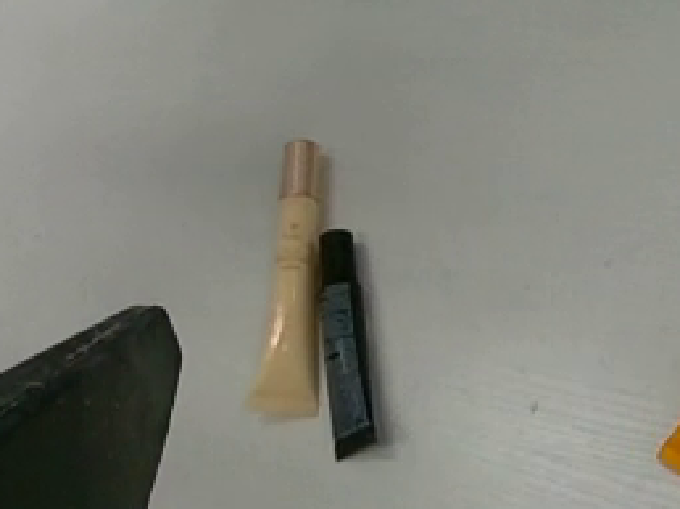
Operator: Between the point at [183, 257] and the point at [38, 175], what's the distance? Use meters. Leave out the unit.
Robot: 0.103
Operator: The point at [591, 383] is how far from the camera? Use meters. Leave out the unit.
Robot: 0.414
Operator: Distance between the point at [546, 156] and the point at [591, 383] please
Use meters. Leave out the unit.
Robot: 0.105
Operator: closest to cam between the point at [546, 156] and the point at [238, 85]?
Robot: point at [546, 156]
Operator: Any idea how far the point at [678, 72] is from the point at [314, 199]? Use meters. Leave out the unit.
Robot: 0.175
